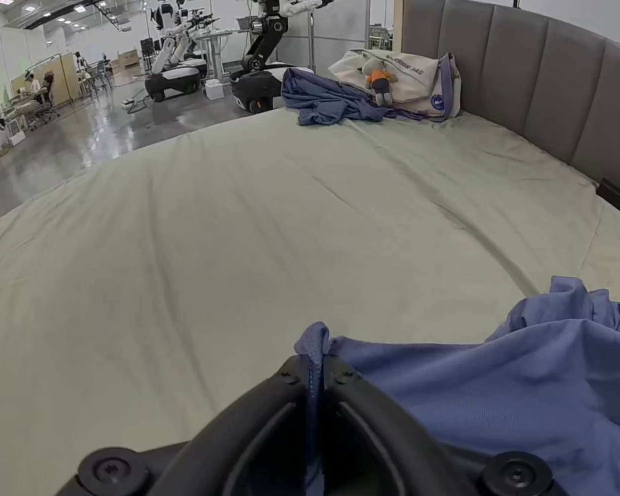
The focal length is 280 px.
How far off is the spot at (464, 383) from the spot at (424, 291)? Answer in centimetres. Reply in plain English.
Just about 11 cm.
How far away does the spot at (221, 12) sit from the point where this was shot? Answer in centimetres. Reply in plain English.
Maybe 379 cm.
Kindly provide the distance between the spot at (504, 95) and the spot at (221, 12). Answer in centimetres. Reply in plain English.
About 545 cm, straight-line.
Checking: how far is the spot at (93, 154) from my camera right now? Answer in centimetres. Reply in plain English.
The spot at (93, 154) sits about 200 cm away.
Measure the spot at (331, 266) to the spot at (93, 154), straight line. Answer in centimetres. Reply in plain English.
About 275 cm apart.
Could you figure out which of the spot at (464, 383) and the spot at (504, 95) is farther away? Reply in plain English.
The more distant is the spot at (504, 95).
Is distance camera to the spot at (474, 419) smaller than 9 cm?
No.
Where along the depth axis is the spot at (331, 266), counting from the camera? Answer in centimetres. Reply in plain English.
Its depth is about 30 cm.
